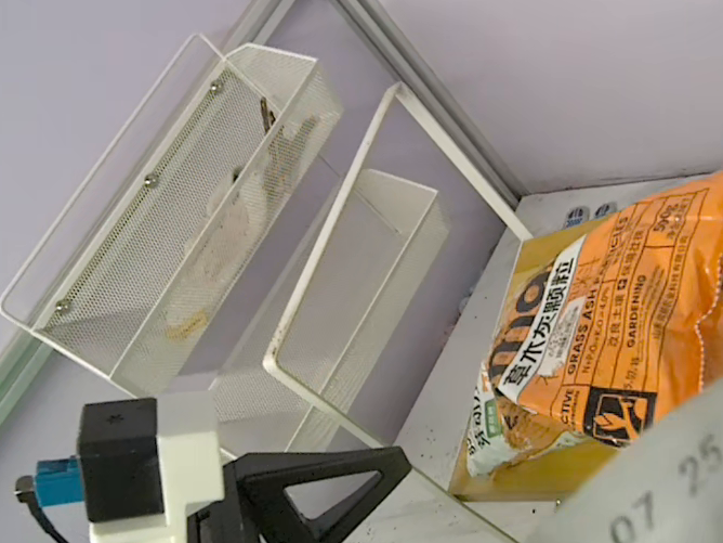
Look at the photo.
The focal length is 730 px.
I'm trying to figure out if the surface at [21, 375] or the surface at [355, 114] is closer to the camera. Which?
The surface at [21, 375] is the nearer one.
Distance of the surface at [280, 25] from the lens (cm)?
86.9 centimeters, roughly.
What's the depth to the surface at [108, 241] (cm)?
The surface at [108, 241] sits about 74.7 centimeters away.
